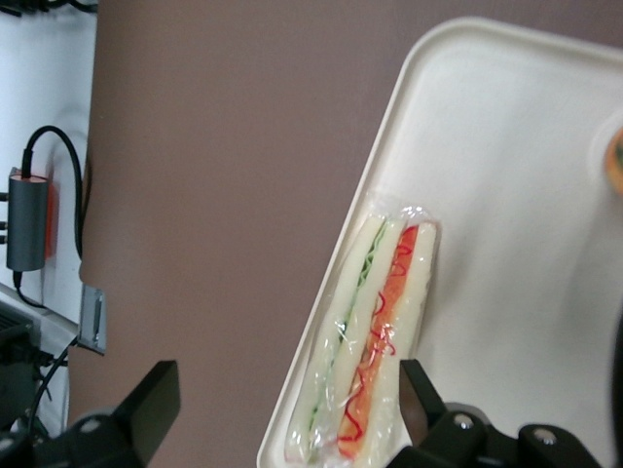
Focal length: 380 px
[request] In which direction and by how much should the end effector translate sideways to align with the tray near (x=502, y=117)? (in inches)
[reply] 4.6 inches to the right
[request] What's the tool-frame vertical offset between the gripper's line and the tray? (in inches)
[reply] 4.4 inches up
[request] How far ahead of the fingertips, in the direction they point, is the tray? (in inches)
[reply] around 3.0 inches
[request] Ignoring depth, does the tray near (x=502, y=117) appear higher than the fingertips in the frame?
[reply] yes
